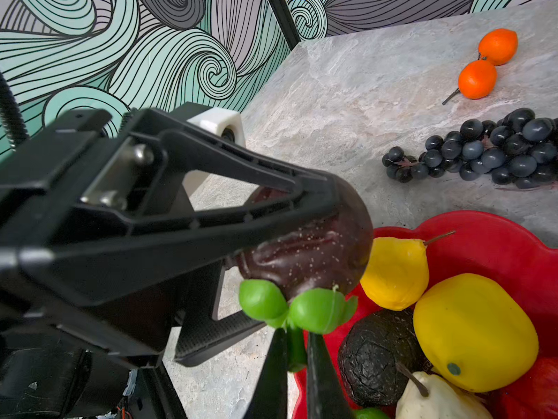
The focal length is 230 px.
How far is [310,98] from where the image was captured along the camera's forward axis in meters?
0.493

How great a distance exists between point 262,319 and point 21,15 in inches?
23.69

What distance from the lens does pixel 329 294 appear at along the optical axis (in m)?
0.086

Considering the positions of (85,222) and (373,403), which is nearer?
(85,222)

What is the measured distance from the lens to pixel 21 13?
1.319 ft

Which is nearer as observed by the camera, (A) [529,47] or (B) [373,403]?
(B) [373,403]

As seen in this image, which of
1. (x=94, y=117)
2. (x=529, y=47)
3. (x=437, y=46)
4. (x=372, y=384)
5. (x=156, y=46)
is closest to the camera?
(x=94, y=117)

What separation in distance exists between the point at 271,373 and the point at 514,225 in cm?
21.1

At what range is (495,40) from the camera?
27.9 cm

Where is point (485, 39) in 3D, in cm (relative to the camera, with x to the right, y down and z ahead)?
(27.6, -21.4, 29.1)

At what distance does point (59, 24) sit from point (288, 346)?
614mm

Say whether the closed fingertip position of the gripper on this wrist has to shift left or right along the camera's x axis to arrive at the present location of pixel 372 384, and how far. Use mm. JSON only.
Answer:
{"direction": "right", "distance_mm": 61}

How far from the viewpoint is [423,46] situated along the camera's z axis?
398 millimetres

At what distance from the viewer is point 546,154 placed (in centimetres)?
18.6

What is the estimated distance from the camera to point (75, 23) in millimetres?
440

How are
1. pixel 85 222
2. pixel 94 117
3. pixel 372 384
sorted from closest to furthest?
pixel 85 222, pixel 94 117, pixel 372 384

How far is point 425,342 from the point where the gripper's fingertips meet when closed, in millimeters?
116

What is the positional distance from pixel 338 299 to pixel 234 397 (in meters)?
0.256

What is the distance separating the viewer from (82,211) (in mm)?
65

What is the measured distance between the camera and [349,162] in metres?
0.351

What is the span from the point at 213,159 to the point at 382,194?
0.258 meters

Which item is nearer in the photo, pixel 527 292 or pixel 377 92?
pixel 527 292

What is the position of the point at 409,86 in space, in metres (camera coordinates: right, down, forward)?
(0.214, -0.188, 0.367)

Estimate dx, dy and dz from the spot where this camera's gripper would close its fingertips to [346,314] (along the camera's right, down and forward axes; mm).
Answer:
(22, -8, 3)

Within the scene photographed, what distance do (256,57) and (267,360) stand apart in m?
0.741

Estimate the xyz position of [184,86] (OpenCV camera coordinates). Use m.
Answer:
(-0.222, -0.276, 0.576)

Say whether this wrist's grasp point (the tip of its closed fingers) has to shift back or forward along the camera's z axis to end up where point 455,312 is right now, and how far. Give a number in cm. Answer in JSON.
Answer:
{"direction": "forward", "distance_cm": 4.9}
